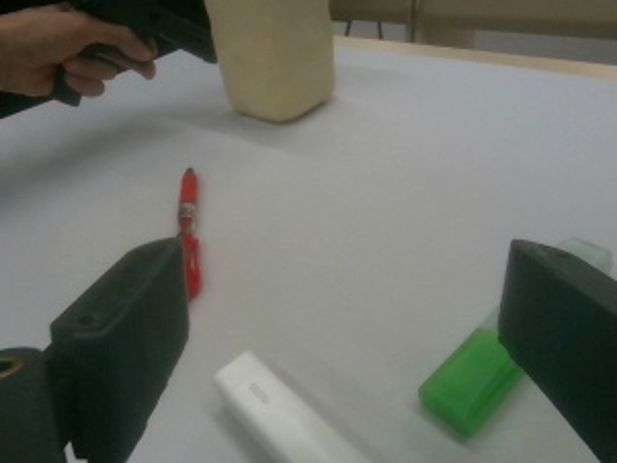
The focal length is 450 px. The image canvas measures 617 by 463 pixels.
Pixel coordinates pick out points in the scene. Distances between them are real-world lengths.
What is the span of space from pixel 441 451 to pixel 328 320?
0.08 metres

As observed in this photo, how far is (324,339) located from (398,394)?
0.04m

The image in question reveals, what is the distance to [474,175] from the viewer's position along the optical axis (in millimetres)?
300

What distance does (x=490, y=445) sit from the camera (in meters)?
0.16

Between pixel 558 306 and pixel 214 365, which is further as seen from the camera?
pixel 214 365

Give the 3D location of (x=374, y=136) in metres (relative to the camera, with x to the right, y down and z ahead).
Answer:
(0.053, -0.077, 0.360)

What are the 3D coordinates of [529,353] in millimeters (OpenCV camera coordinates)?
(44, 24, 89)

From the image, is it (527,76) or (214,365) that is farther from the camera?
(527,76)

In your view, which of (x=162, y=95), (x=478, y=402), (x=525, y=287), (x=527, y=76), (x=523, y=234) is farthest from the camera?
(x=162, y=95)

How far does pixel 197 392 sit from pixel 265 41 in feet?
0.89

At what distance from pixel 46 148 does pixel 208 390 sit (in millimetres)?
331

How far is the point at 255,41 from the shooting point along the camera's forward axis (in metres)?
0.35

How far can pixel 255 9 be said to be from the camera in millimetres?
336

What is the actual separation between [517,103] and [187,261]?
0.990 ft

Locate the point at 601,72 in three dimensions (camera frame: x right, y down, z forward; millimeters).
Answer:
(302, -164, 461)

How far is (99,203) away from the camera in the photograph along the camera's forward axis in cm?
32.5

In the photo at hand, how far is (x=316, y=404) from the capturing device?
0.595 feet

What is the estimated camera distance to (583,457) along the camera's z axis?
0.507 feet

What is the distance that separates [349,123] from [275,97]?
6.7 cm

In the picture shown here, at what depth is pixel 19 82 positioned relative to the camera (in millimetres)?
351

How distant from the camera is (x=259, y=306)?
8.97 inches

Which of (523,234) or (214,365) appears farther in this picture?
(523,234)

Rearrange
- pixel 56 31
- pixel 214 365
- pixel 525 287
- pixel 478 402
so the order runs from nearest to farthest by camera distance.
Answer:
pixel 525 287 < pixel 478 402 < pixel 214 365 < pixel 56 31
